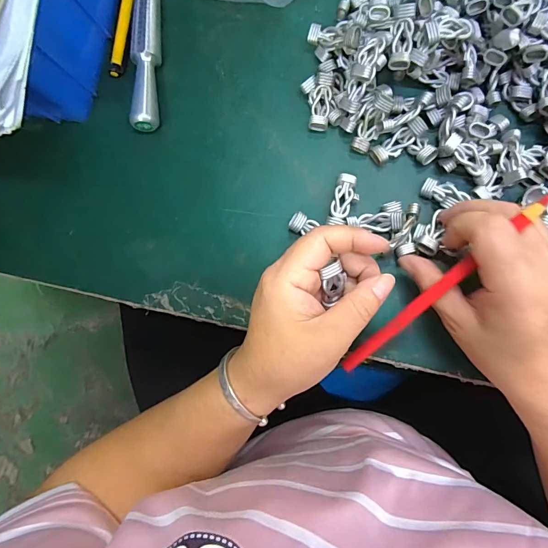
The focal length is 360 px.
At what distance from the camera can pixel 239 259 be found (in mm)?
292

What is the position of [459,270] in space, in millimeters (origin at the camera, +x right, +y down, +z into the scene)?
(115, -4, 216)

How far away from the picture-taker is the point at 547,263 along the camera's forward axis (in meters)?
0.189

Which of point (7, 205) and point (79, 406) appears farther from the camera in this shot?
point (79, 406)

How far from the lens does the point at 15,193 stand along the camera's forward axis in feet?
1.065

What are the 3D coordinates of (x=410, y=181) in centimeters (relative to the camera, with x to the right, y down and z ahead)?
(11.0, -7.5, 27.7)

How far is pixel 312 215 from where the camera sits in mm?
284

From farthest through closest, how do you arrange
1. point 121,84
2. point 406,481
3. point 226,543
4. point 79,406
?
point 79,406 → point 121,84 → point 406,481 → point 226,543

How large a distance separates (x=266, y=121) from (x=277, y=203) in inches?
2.79

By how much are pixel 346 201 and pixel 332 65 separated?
0.116 meters

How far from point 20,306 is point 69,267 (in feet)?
3.392

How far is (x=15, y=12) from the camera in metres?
0.226

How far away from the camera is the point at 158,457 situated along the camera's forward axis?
0.826 feet

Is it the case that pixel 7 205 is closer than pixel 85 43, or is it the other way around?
pixel 85 43

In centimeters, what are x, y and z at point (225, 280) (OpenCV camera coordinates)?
(-3.6, 0.3, 29.3)

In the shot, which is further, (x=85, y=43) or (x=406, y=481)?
(x=85, y=43)

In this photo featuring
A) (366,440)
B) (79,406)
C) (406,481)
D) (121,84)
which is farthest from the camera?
(79,406)

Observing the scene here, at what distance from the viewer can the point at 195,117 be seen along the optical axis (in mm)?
306

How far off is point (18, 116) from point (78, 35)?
99mm

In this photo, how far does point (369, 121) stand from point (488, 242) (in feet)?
0.453

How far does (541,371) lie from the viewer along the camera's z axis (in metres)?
0.196

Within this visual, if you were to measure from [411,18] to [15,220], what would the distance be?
0.354 metres

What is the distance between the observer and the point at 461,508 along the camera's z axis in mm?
230
